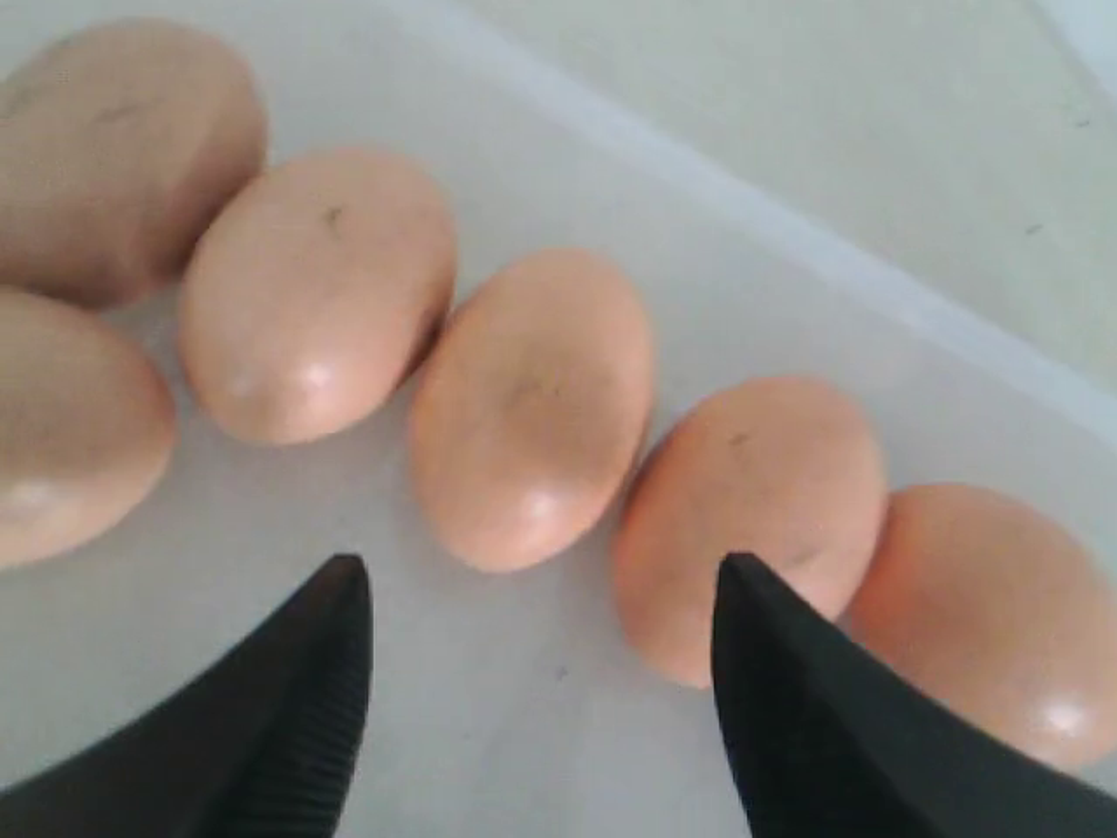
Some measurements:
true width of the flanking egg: 5.4 cm
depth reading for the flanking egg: 13.9 cm
